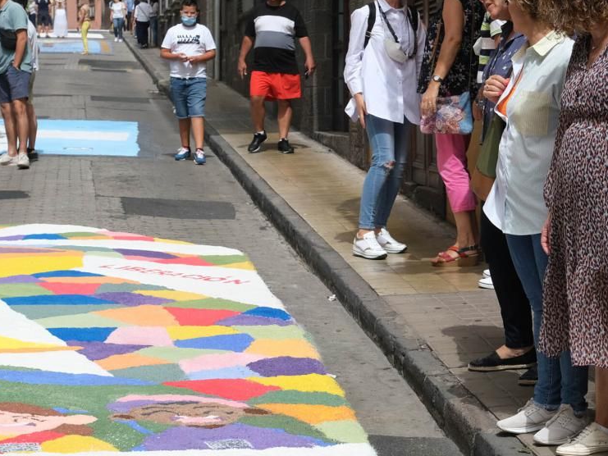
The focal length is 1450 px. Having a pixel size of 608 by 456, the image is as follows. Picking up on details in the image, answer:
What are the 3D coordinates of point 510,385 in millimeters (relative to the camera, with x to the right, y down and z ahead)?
(900, 684, 6375)

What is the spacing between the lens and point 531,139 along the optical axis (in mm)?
5547

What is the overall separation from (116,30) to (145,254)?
145 ft

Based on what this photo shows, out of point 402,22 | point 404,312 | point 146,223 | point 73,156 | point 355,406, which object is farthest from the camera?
point 73,156

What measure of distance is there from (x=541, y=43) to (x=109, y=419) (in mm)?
2342

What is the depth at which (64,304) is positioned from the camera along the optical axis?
8.40 m

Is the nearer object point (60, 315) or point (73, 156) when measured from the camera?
point (60, 315)

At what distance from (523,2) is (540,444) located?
164 cm

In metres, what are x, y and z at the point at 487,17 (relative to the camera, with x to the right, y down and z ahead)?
(1.02, -1.17, 8.14)

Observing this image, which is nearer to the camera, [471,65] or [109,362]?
[109,362]

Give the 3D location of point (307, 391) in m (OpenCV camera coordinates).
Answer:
(0.01, 0.76, 6.72)

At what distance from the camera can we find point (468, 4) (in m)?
8.60

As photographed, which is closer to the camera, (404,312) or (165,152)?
(404,312)

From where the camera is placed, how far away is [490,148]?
6.24 meters

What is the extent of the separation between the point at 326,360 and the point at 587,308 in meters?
2.56

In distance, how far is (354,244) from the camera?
9.57 metres

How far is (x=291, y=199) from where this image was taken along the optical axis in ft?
40.4

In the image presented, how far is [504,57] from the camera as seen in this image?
22.0 ft

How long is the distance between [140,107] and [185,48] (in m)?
7.52

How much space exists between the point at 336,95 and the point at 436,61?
8.45 metres

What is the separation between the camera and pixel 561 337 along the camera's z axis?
5.33 m

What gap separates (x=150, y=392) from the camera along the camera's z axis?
657 centimetres

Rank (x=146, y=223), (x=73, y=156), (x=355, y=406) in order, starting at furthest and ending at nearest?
1. (x=73, y=156)
2. (x=146, y=223)
3. (x=355, y=406)
